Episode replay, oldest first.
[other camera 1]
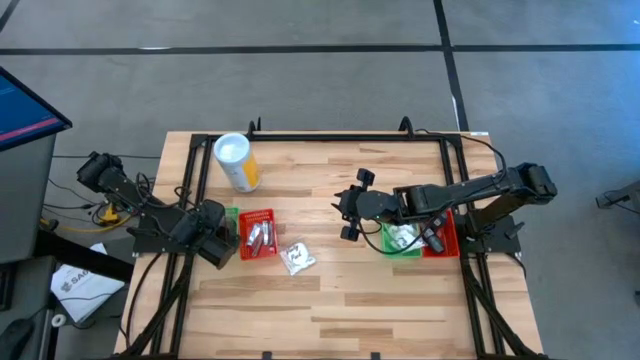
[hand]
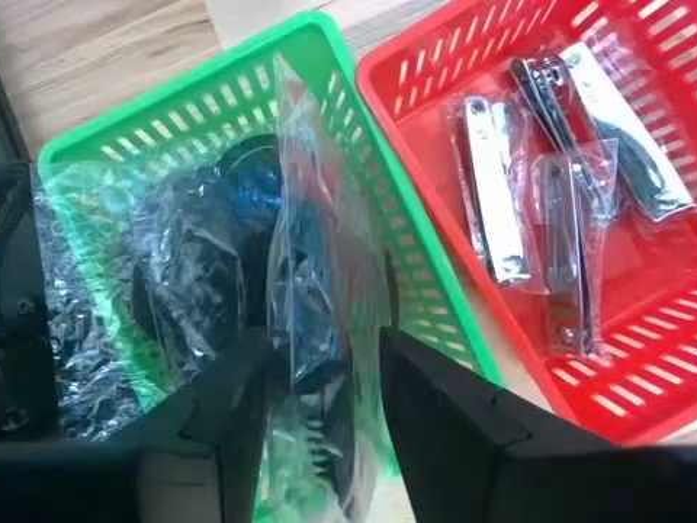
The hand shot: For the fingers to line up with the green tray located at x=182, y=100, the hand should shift 4.6 cm left.
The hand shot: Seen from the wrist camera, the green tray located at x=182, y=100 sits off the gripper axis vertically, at 5.4 cm up.
